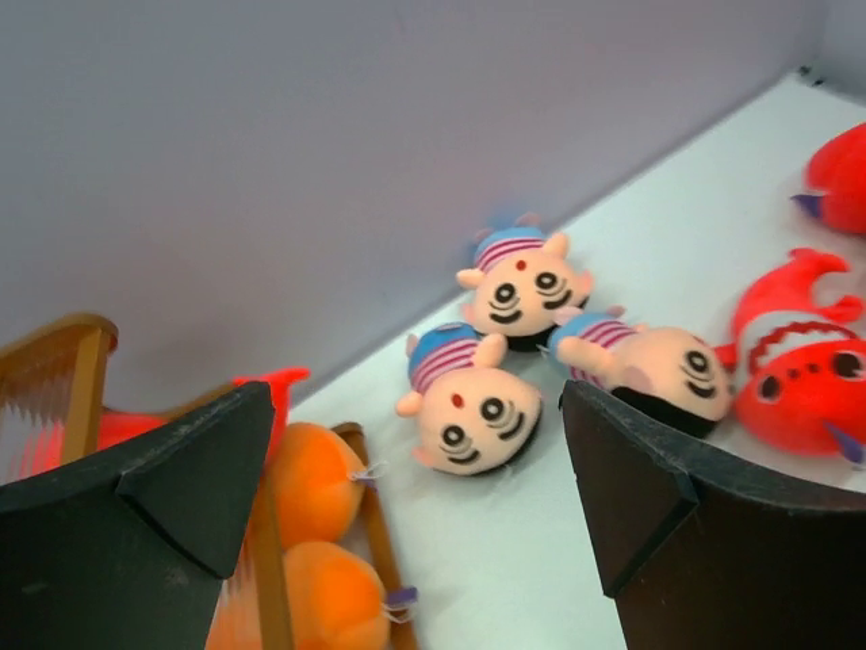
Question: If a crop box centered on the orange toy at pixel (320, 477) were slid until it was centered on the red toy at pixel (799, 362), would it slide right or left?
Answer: Right

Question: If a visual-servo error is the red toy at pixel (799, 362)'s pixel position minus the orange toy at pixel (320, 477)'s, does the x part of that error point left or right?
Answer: Right

